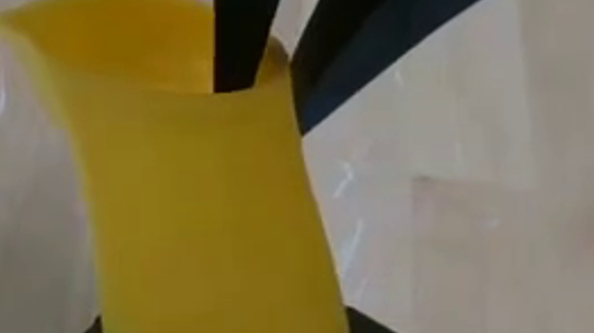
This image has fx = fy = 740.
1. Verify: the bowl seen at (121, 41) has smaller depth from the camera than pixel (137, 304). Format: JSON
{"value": false}
